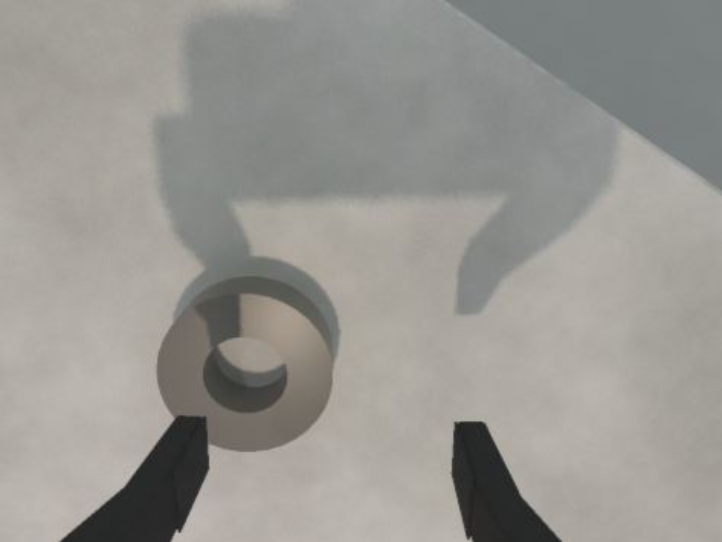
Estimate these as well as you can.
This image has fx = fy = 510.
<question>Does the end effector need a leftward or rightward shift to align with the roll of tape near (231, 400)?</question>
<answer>left</answer>
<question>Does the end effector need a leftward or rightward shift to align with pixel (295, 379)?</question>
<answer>left</answer>
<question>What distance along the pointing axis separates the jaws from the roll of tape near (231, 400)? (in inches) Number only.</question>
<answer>1.8</answer>
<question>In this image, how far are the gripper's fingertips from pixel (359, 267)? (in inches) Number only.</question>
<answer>2.8</answer>
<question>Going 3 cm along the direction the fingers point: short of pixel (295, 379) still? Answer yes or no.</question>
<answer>Yes</answer>
